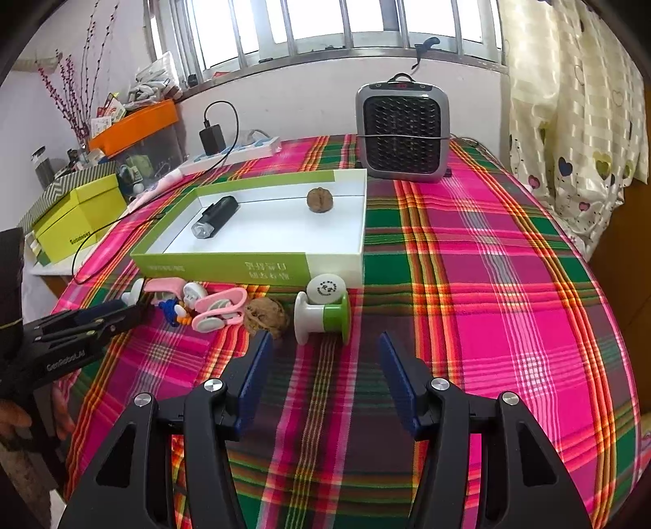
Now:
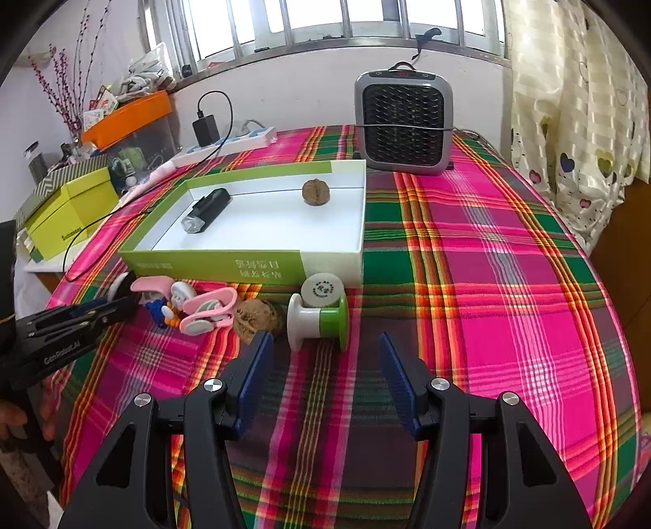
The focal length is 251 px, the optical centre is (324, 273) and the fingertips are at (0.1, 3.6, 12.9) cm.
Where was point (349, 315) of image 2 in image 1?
[351, 312]
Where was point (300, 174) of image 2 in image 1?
[305, 182]
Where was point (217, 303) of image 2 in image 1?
[228, 302]
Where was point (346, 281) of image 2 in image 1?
[348, 281]
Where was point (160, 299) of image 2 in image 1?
[172, 299]
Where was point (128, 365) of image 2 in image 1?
[140, 361]
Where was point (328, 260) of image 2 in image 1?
[331, 262]
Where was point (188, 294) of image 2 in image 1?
[200, 294]
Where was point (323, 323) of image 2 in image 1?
[327, 319]
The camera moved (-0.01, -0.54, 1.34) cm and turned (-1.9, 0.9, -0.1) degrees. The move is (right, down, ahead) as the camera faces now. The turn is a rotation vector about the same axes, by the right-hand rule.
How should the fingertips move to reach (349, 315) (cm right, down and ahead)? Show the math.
Match in image 1: (351, 312)
Lens distortion: too large to triangulate
Depth by eye ≈ 14.6 cm
Right of the camera = (x - centre x) × depth / focal length = (349 - 324) × 14.6 / 251 = 1.5 cm
Down from the camera = (y - centre y) × depth / focal length = (315 - 273) × 14.6 / 251 = 2.4 cm
From the fingertips = (right, down, depth) - fingertips = (1.5, 2.4, 14.6) - (0.1, 3.6, 12.9) = (1.4, -1.2, 1.7) cm
Would the fingertips close on that exact spot? no
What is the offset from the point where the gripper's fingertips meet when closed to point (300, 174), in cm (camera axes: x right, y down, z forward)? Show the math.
Match in image 1: (305, 182)
Lens distortion: small
Corrected for the turn = (305, 182) rotated by (1.9, -0.9, 0.1) degrees = (301, 172)
Disparity in y = 172 - 174 = -2 px, too small to triangulate
Depth by eye ≈ 26.3 cm
Right of the camera ≈ -2.6 cm
Down from the camera ≈ -11.0 cm
From the fingertips = (right, down, depth) - fingertips = (-2.6, -11.0, 26.3) - (0.1, 3.6, 12.9) = (-2.7, -14.6, 13.4) cm
Would the fingertips close on that exact spot? no
